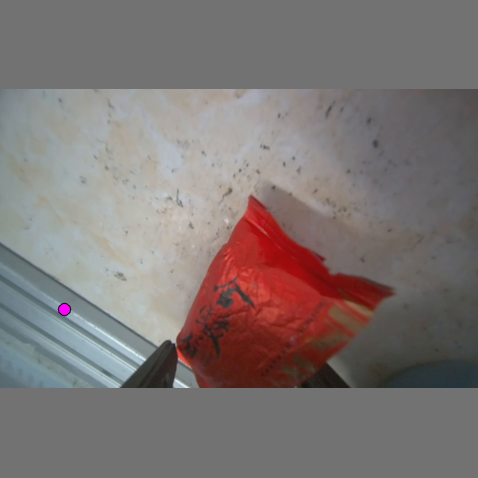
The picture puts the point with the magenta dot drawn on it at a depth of 11.9 centimetres.
